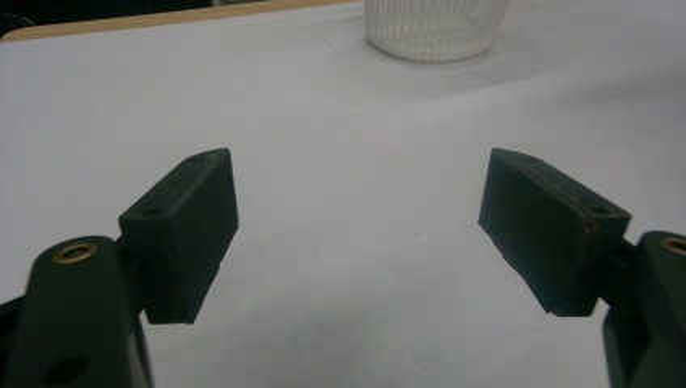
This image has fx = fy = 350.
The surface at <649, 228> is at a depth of 186 millimetres.
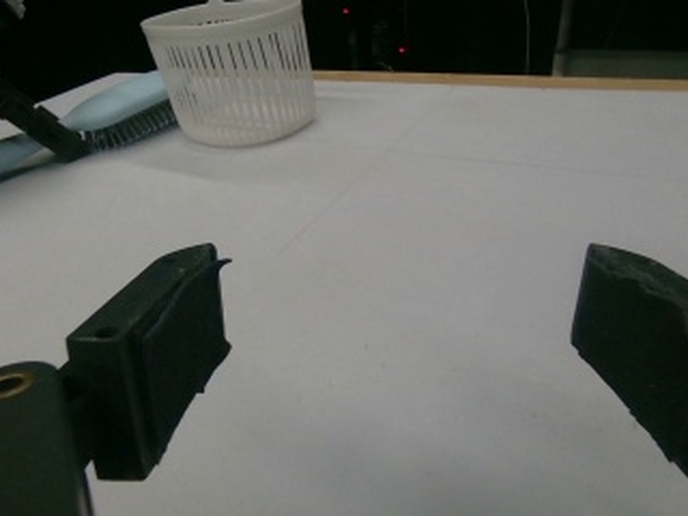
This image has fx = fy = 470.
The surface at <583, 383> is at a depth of 164 millimetres.
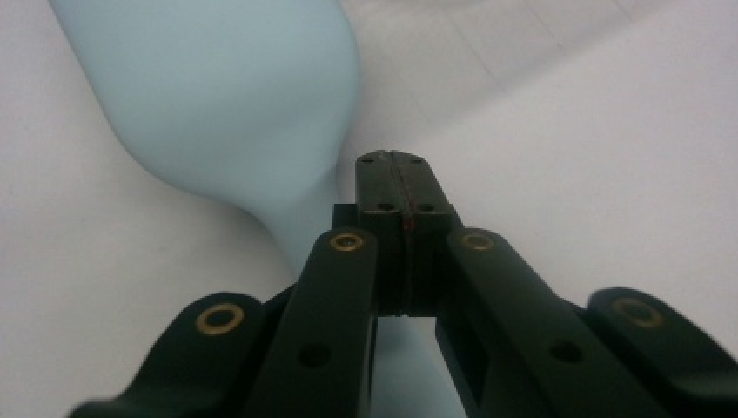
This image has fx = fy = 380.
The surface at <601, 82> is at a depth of 143 millimetres.
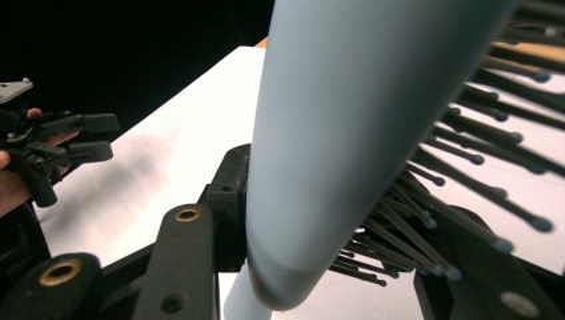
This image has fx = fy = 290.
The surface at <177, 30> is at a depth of 1164 millimetres.
